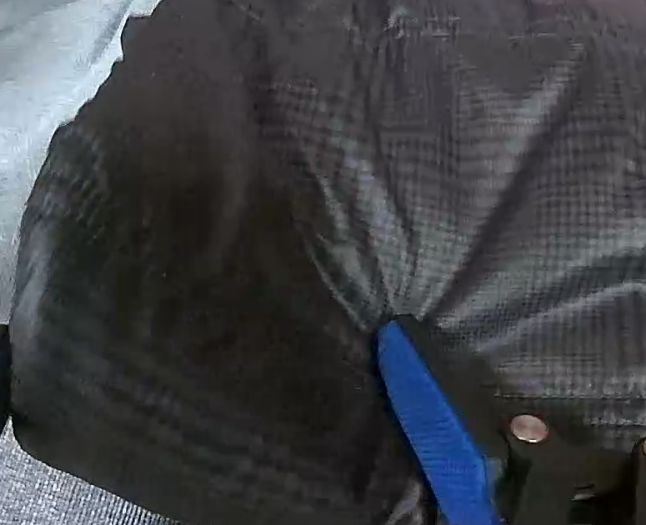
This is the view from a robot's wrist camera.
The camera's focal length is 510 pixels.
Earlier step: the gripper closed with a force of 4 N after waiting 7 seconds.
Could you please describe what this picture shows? A close-up shows dark, shiny, wrinkled fabric bunched up at the tip of a blue and black gripper finger, with a light grey surface visible along the left side.
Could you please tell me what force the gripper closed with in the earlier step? The gripper closed with a force of 4 N.
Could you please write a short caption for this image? A blue-tipped gripper meets creased dark fabric.
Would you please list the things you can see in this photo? I can see dark wrinkled fabric, a blue and black gripper finger with a metal fastener near it, and a light grey surface.
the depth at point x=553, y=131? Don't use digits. Five inches
